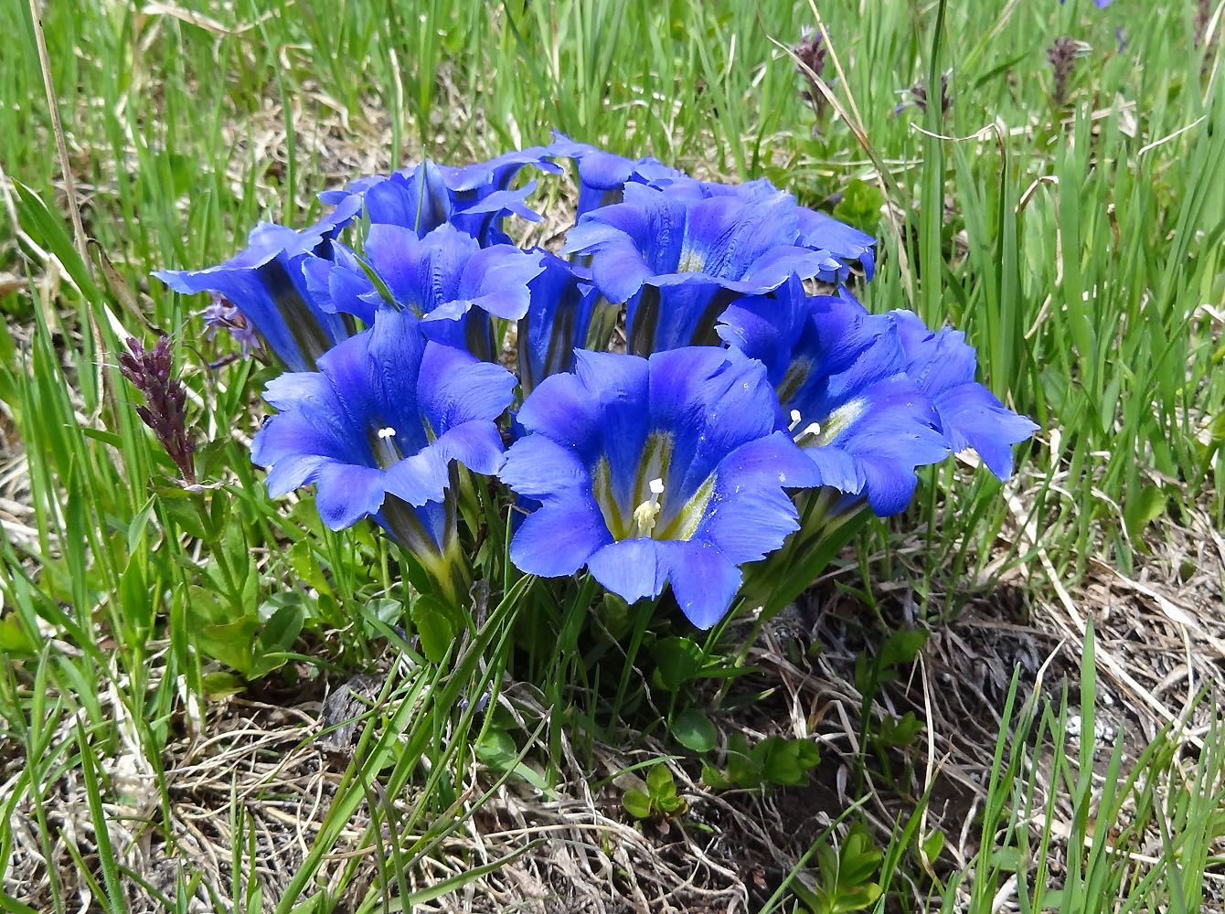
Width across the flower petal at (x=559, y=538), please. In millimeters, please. Roughly 14 mm
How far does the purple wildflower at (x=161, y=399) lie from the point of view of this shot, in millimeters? Roughly 216 mm
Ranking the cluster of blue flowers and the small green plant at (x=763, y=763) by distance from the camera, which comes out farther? The small green plant
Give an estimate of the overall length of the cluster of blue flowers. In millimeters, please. Roughly 141 mm
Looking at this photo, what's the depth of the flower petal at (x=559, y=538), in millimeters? Roughly 186 mm
